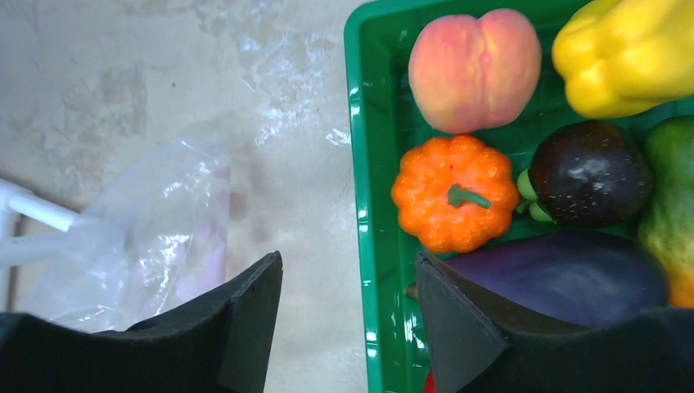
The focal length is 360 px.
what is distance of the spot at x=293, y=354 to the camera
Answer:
I'd estimate 33.6 cm.
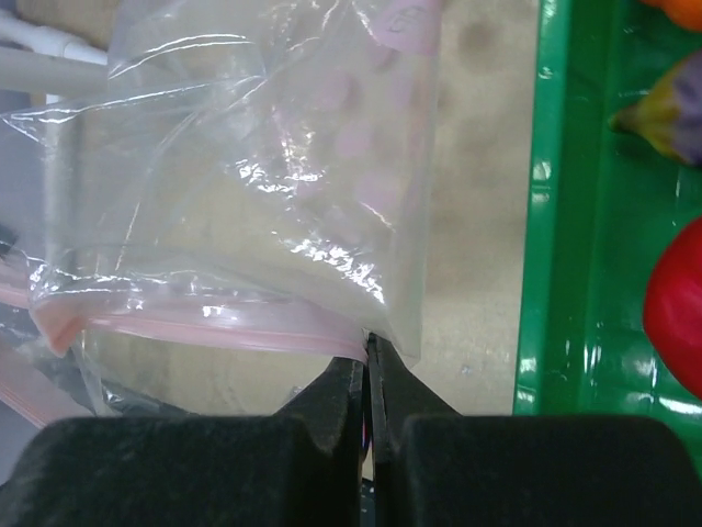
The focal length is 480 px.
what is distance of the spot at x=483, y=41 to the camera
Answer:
I'd estimate 24.7 cm.
